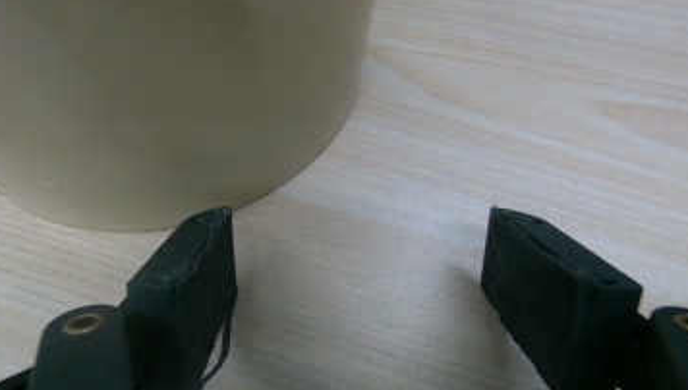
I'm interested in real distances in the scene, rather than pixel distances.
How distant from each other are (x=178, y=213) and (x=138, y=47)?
0.045 metres

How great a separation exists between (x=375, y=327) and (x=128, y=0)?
9.0cm

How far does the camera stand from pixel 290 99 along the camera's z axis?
107 mm

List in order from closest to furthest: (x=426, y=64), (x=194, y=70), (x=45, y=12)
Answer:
(x=45, y=12)
(x=194, y=70)
(x=426, y=64)

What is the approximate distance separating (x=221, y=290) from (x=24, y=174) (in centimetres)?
6.0

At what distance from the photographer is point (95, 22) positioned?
0.066m

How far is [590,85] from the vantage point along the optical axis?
0.159 metres

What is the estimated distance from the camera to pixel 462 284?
11.7cm

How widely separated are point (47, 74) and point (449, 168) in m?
0.108

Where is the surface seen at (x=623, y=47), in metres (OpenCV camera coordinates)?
(0.109, -0.058, 0.172)

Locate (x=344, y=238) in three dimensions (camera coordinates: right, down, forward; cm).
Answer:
(0.0, 1.3, 12.2)

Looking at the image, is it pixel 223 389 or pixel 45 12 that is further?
pixel 223 389

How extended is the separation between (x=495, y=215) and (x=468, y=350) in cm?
3.8

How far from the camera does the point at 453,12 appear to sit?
17.7 centimetres

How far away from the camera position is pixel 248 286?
114 millimetres

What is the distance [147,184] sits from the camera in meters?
0.103

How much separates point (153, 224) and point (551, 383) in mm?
102

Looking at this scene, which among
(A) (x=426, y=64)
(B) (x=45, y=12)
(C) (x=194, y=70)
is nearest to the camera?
(B) (x=45, y=12)

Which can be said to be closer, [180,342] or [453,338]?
[180,342]

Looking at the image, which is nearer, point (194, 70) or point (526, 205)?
point (194, 70)

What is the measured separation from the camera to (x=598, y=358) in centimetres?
6.8

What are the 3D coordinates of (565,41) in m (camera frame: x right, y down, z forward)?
(0.087, -0.061, 0.172)

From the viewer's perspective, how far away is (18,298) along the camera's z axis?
10.9 centimetres
